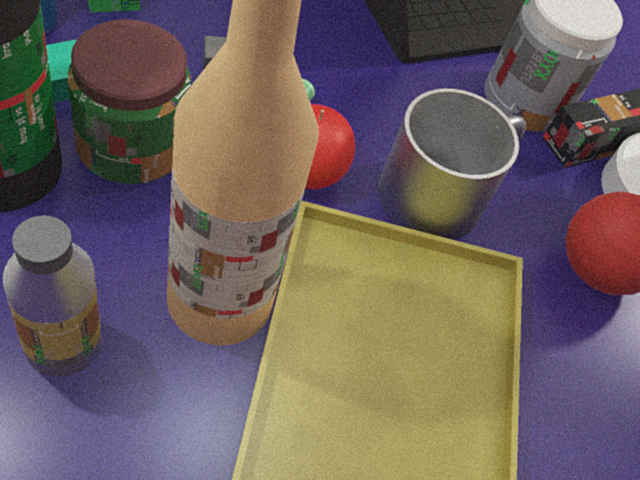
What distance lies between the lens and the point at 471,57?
75.8 cm

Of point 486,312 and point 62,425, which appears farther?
point 486,312

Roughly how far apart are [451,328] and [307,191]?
160mm

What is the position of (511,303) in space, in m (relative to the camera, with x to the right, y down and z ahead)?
(0.147, 0.049, 0.592)

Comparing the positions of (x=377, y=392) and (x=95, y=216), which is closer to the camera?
(x=377, y=392)

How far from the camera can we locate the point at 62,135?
2.009 feet

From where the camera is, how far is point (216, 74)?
366 mm

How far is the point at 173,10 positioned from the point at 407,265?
1.089ft

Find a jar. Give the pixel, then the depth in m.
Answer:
(551, 57), 0.639 m

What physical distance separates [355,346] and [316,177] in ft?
0.439

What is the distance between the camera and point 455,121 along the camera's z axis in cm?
62.8

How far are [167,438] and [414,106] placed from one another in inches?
11.85

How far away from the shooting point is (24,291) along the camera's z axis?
426mm

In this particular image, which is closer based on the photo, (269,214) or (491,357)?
(269,214)

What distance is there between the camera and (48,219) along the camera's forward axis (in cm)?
42.2

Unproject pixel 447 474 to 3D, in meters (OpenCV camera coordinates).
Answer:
(0.085, 0.156, 0.511)

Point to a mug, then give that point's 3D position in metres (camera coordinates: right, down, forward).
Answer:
(456,146), at (0.115, -0.079, 0.649)

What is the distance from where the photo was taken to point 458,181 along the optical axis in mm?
558

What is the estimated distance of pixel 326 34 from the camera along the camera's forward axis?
2.420 feet
